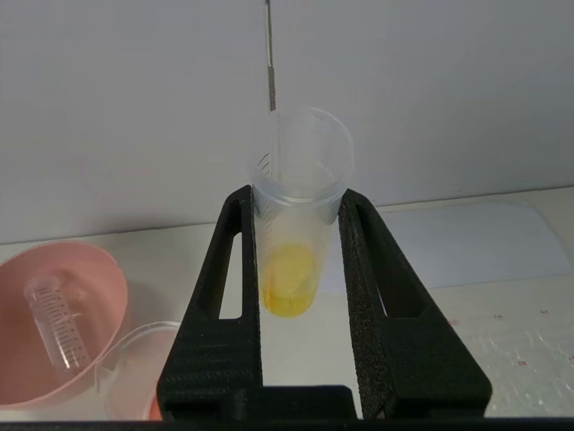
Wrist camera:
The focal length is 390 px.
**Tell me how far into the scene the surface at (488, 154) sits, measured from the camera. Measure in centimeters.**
43.8 cm

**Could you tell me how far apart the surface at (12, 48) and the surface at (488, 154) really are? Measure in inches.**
18.2 in

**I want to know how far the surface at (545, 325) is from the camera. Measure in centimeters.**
37.9 cm

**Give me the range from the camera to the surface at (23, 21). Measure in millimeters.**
265 mm

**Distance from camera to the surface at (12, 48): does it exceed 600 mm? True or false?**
False

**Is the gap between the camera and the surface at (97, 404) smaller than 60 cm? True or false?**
True

